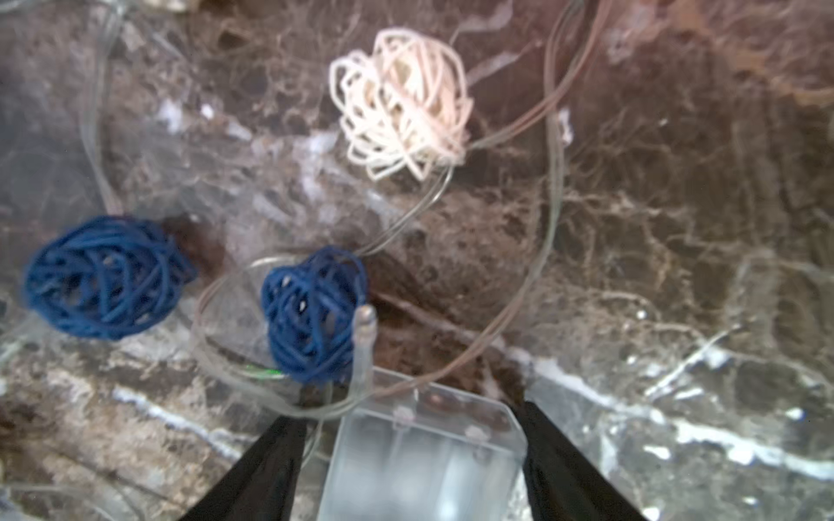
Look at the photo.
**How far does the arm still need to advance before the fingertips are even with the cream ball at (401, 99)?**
0.024 m

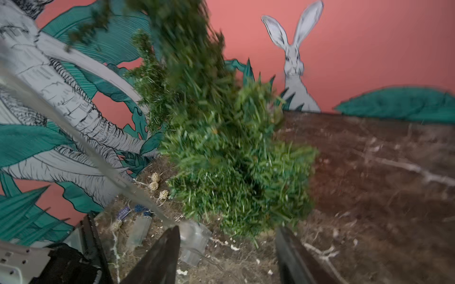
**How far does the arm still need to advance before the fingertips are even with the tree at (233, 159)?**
0.097 m

